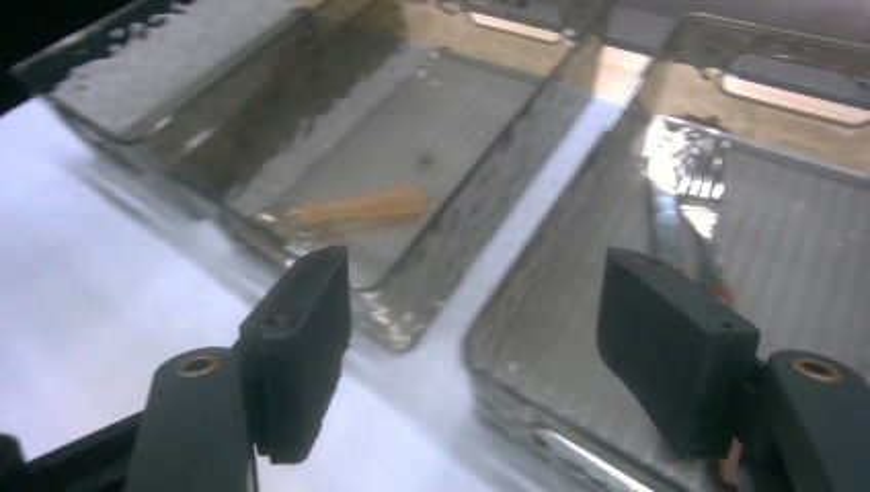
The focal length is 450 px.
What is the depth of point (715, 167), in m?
0.29
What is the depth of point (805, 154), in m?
0.29
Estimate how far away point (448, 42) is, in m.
0.40
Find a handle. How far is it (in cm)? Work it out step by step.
Pixel: (397, 201)
Endpoints: (300, 214), (424, 199)
Span in the image = sqrt((424 - 300)^2 + (214 - 199)^2) = 125 px
Real span ≈ 8.0 cm
Distance = focal length * real span / span in the image = 450 * 8.0 / 125 = 28.8 cm
